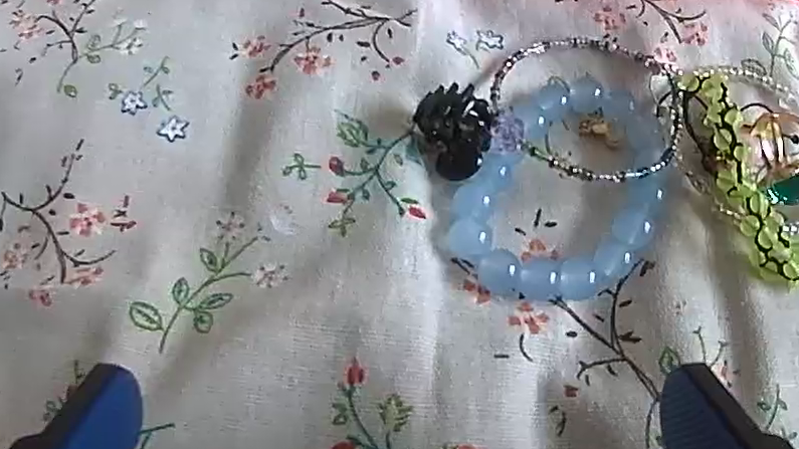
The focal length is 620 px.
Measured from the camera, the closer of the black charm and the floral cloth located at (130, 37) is the black charm.
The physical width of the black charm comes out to 2.1cm.
